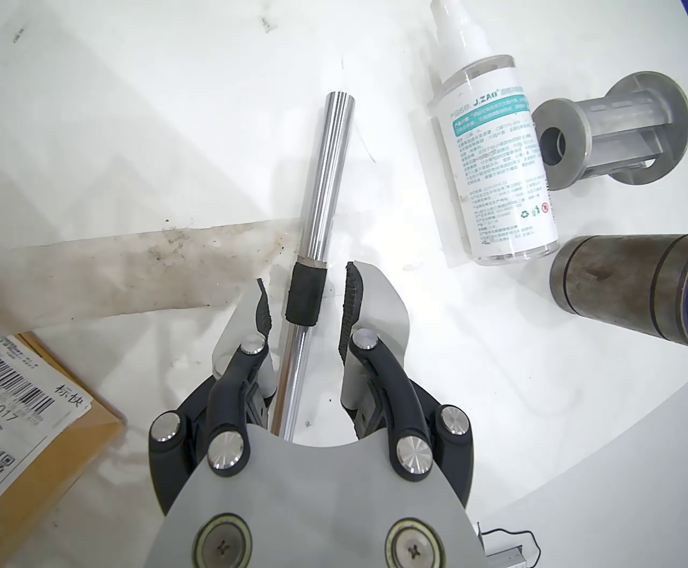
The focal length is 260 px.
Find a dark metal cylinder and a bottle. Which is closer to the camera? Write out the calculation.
Dark metal cylinder: at (583, 284), depth: about 13.7 cm
Bottle: at (481, 109), depth: about 11.4 cm
Compare the depths: 11.4 < 13.7
Closer to the camera: bottle
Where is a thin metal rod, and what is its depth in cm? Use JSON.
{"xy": [340, 105], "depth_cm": 13.7}
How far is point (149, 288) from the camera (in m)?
0.15
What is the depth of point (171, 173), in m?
0.15
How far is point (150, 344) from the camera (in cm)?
15.6
